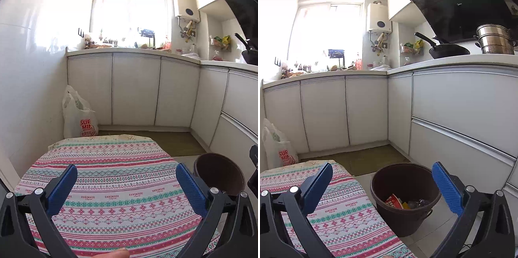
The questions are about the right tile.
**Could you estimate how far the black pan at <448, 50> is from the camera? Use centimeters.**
63.6

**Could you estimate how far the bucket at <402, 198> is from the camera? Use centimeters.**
54.9

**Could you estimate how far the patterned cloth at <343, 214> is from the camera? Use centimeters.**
27.7

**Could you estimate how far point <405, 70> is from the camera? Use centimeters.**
80.5

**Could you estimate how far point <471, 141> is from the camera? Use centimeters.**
46.0

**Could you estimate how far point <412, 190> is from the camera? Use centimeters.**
52.4

